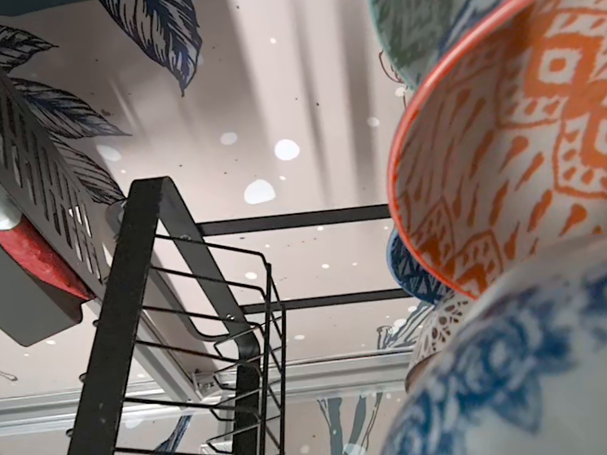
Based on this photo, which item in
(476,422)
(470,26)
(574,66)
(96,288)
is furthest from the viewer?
(96,288)

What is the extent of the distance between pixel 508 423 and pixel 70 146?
1.654 feet

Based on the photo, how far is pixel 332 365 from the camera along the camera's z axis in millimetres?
795

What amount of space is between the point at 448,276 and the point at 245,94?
339mm

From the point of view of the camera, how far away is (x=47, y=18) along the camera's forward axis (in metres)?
0.413

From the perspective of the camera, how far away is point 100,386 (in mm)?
231

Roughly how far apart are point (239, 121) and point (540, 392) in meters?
0.436

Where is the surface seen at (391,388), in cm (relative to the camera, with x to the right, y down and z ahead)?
(13.2, 21.7, 78.2)

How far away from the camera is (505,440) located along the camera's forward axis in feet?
0.199

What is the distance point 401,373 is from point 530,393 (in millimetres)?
746

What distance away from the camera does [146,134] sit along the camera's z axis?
49.2 cm

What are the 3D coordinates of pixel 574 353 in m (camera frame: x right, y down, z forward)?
(0.032, 0.014, 0.061)

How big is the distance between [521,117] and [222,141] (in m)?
0.369

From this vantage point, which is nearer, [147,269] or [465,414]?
[465,414]

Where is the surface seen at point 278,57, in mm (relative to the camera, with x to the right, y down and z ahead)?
(-16, -122, 427)

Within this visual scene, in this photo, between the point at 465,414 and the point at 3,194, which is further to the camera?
the point at 3,194

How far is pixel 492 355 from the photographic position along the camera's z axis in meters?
0.069

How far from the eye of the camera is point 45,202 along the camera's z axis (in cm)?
36.2

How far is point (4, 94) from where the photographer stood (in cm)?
37.0

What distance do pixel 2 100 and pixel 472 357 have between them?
0.365 metres

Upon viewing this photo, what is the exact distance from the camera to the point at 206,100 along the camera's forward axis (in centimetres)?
46.1

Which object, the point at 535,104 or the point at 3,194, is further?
the point at 3,194

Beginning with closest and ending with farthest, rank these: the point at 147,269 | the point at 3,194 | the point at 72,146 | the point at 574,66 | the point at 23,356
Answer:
the point at 574,66
the point at 147,269
the point at 3,194
the point at 72,146
the point at 23,356
